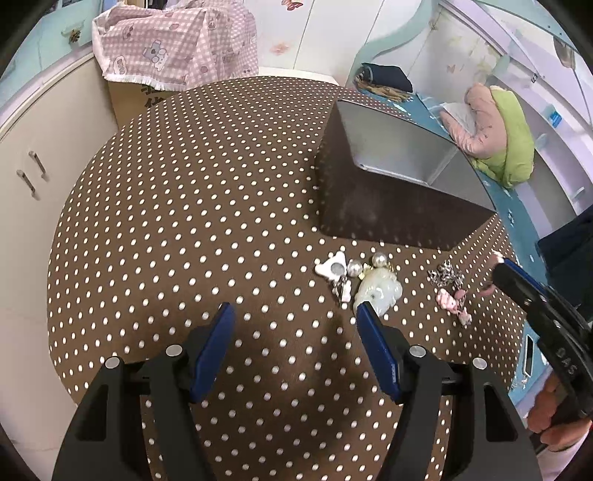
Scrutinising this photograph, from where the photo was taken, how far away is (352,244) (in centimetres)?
17.5

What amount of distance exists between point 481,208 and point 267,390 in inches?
7.81

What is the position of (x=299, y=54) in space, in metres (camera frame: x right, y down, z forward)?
(0.013, -1.246, 1.086)

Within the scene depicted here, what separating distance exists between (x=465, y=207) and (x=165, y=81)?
2.817ft

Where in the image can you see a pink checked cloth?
[174,41]

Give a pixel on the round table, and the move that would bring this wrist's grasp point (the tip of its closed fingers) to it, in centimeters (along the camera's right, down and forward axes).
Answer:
(185, 222), offset (-8.2, -5.4, 2.4)

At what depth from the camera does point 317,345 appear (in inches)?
5.22

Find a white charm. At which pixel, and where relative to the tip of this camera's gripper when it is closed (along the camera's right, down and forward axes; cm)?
[334,267], offset (2.5, -2.1, 2.3)

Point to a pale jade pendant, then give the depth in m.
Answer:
[378, 291], 0.150 m

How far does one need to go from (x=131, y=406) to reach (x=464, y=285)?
258 mm

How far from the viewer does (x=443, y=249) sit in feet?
0.63

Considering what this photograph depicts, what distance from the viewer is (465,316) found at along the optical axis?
15.3 centimetres

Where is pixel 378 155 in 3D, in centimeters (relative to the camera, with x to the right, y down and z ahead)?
(8.3, -9.5, 21.1)

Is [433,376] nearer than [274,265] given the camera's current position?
Yes

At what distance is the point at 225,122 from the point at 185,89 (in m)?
0.59

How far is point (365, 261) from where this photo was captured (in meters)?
0.17

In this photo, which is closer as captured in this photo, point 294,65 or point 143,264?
point 143,264

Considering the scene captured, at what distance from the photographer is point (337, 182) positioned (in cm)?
14.3

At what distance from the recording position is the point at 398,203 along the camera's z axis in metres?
0.14

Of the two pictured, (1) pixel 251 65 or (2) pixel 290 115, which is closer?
(2) pixel 290 115

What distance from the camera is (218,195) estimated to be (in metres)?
0.17

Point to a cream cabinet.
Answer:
(30,185)
